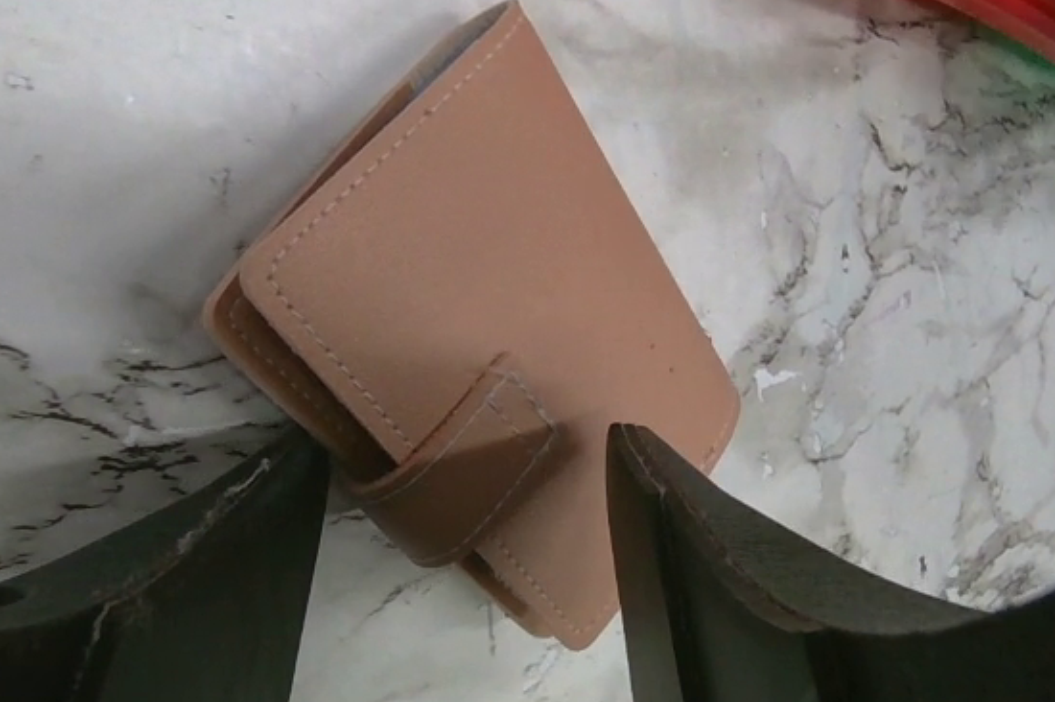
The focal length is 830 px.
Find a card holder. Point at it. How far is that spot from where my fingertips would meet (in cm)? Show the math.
Where the fingertips would meet: at (468, 443), depth ≈ 14.9 cm
Card holder: at (474, 298), depth ≈ 13.7 cm
Ahead = object depth − fingertip depth = 13.7 − 14.9 = -1.2 cm
Right of the fingertips ≈ 0.2 cm
Down from the fingertips ≈ -2.5 cm
Total distance = √(ahead² + right² + down²) = √((-1.2)² + 0.2² + (-2.5)²) = 2.8 cm
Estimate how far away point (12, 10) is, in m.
0.115
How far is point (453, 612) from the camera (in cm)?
17.9
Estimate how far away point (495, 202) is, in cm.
13.8
